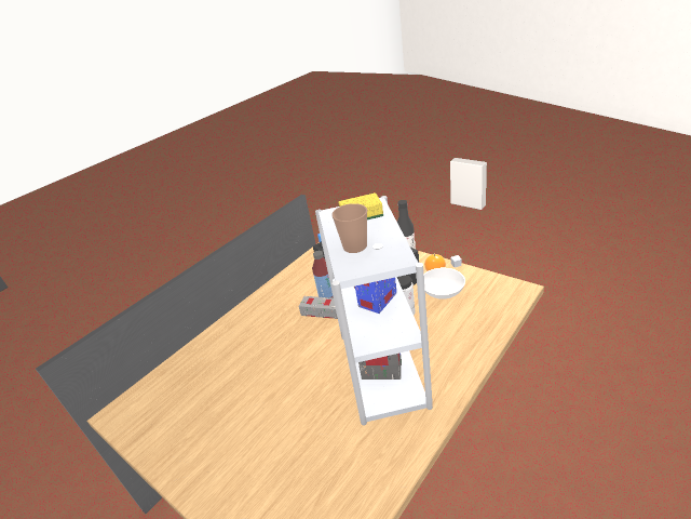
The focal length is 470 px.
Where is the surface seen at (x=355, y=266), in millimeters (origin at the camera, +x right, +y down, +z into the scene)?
(20, 14, 924)

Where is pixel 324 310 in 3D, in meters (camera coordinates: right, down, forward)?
(-0.065, 0.158, 1.445)

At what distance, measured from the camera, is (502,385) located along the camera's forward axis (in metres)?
1.95

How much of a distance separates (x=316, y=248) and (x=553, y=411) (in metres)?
1.12

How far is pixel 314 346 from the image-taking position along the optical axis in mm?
1366

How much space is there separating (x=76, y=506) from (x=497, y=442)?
5.280 feet

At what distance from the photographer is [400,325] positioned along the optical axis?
3.489 feet

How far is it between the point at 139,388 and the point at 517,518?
1248 millimetres

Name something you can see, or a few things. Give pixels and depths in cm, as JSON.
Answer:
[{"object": "bowl", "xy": [444, 282], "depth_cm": 150.9}, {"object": "cup", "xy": [353, 228], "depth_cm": 92.1}, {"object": "bottle", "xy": [321, 276], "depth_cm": 146.7}]

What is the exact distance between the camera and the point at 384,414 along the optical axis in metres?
1.12

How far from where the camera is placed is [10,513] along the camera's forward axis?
1.80m

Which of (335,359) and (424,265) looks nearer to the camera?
(335,359)

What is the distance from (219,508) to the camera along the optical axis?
1005mm

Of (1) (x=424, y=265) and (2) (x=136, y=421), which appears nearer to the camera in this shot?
(2) (x=136, y=421)

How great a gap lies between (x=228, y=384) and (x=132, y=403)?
0.878 ft

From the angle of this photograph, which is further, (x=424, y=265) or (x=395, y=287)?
(x=424, y=265)

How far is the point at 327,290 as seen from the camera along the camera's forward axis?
1.50m

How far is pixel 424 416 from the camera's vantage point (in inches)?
43.98
